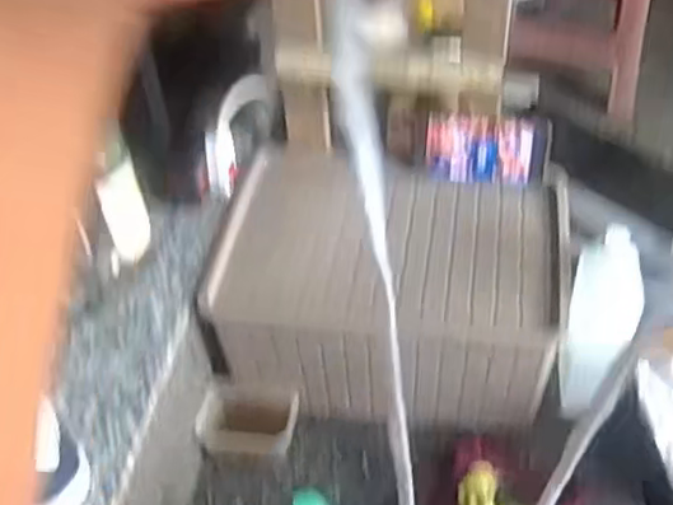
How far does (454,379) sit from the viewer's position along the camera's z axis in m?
0.89

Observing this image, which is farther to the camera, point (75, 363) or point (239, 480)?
point (239, 480)

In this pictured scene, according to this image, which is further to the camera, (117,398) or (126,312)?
(126,312)

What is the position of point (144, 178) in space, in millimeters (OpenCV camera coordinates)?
(-210, -80, 947)

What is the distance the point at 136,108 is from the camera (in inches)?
36.95

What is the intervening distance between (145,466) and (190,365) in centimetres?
14.2

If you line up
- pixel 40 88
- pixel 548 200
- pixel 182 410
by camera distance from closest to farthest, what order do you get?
1. pixel 40 88
2. pixel 182 410
3. pixel 548 200

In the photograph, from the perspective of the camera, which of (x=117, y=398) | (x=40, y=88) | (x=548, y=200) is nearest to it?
(x=40, y=88)

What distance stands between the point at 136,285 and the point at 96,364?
0.353ft

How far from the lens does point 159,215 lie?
3.122 ft

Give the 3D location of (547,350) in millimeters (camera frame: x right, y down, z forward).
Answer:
(226, 104, 870)

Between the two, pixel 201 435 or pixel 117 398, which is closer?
pixel 117 398

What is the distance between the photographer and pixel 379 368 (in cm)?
88.3

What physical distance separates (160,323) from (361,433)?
248 mm

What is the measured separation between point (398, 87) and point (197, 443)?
46.7cm

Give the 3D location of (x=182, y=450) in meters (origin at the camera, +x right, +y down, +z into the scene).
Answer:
(-0.164, 0.212, 0.891)

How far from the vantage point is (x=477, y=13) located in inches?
35.62

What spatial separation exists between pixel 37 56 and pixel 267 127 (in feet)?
3.17

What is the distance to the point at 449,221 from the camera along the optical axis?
97.9 cm

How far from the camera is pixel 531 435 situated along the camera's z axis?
93.8cm

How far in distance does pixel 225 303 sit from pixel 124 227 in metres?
0.13

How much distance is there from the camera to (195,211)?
982mm

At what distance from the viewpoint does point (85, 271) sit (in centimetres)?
90.4
